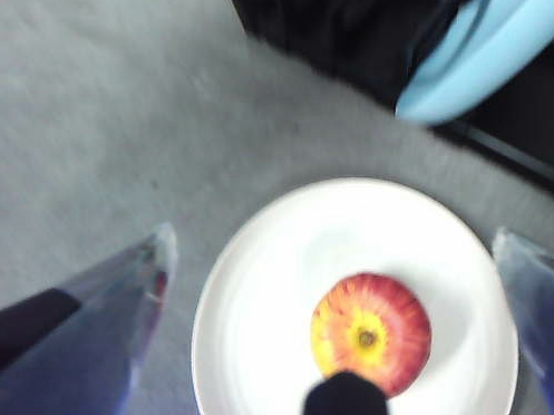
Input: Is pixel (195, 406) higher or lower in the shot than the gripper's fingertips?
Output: Lower
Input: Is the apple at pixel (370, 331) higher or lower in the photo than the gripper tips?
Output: Lower
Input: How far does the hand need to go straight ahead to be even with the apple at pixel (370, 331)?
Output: 10.2cm
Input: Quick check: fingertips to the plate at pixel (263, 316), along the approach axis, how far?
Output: 15.9cm
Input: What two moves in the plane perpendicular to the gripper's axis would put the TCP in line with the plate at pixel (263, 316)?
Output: Left by 4.9cm, then down by 15.7cm
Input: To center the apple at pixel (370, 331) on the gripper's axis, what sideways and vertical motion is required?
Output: Right by 1.8cm, then down by 12.0cm
